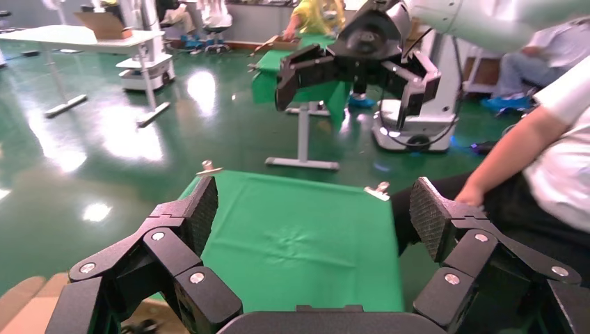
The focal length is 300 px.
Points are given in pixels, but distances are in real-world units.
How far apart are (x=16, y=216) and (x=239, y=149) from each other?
1.562m

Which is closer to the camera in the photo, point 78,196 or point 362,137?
point 78,196

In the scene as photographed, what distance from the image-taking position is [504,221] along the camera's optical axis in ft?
2.344

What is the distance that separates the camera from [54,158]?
2.440 m

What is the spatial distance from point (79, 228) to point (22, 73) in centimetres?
357.4

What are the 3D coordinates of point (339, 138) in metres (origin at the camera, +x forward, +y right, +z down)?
(2.724, 0.396, -0.286)

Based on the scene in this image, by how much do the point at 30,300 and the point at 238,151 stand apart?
2.092 metres

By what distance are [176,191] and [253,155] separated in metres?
0.704

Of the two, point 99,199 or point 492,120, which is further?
point 492,120

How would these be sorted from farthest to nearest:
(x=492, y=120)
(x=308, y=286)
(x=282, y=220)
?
(x=492, y=120), (x=282, y=220), (x=308, y=286)

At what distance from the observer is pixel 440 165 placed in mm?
2442

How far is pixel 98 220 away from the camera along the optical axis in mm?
1906

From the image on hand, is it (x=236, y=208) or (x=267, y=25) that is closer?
(x=236, y=208)

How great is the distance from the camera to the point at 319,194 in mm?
880

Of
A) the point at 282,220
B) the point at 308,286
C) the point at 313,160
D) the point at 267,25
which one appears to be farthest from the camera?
the point at 267,25

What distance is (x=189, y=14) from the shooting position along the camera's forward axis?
196.36 inches

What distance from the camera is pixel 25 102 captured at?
128.88 inches

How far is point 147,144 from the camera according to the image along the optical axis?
2666mm

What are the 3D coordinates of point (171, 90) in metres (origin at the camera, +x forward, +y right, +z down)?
(3.703, -1.526, -0.982)

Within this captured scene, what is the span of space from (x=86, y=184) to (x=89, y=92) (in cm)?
193.1

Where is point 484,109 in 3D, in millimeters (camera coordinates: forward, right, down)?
(3396, 2134, -691)

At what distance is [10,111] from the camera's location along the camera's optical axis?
3.099 m

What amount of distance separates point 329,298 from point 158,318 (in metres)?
0.326
